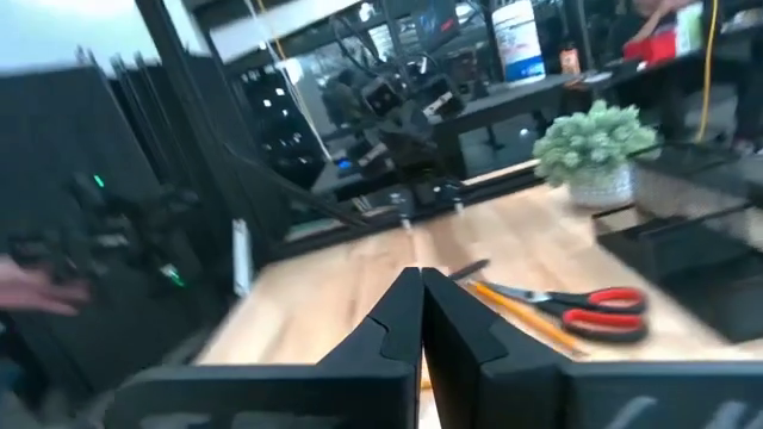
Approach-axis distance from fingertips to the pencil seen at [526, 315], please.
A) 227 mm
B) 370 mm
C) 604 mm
A)
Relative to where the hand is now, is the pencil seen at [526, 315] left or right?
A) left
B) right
B)
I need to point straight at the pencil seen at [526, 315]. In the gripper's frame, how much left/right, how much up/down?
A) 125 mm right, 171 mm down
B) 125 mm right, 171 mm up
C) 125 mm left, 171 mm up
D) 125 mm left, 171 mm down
A)
